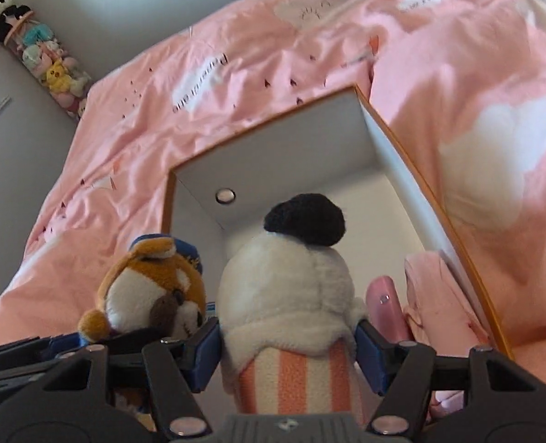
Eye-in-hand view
From the viewpoint of this photo, the black ear near (308, 219) is 5 inches away.
Given point (533, 107) and point (31, 39), the farther one from the lens is point (31, 39).
The distance from the camera to point (295, 115) comes out to 13 inches.
